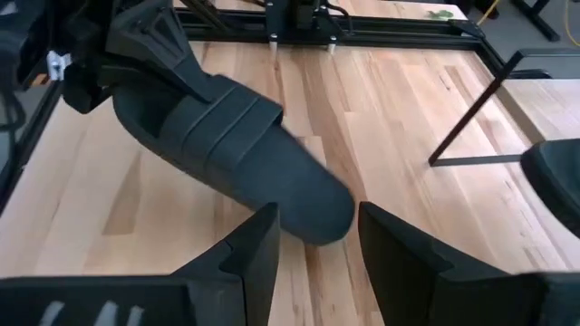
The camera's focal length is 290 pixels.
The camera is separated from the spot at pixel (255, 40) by 51.6 cm.
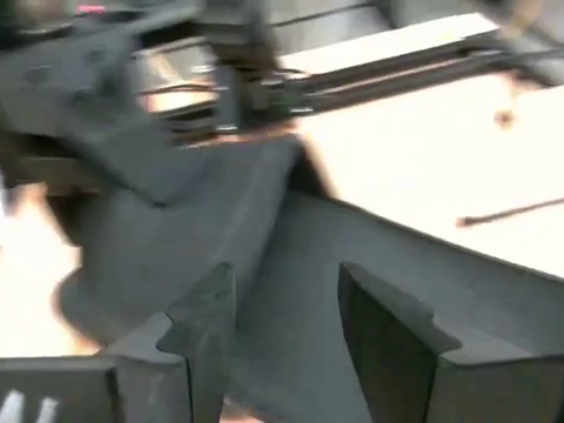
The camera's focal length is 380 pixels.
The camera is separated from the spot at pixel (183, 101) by 57.7 cm.
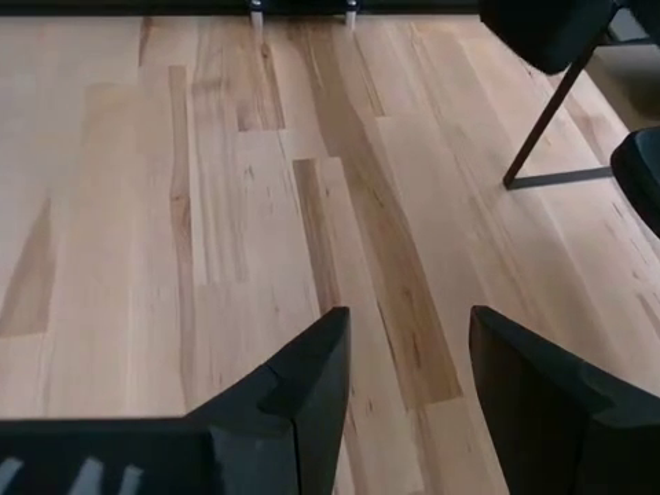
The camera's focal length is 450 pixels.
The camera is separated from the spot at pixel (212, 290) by 33.4 cm.
